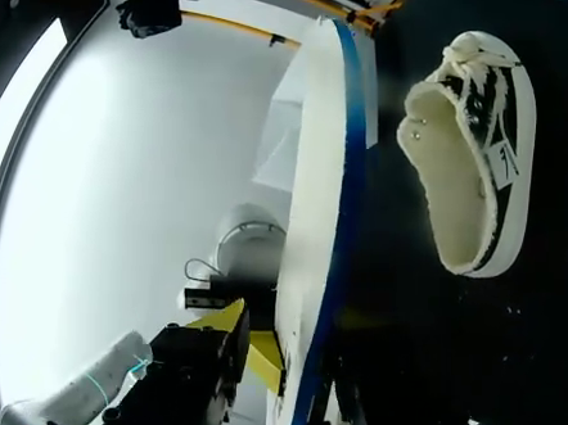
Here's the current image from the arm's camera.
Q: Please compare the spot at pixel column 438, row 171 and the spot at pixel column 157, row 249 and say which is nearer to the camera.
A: spot at pixel column 438, row 171
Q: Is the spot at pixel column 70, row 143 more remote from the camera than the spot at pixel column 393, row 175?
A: yep
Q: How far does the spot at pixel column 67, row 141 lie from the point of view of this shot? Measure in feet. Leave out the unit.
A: 4.4
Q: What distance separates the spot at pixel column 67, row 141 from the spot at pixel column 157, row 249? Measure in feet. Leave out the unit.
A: 3.2
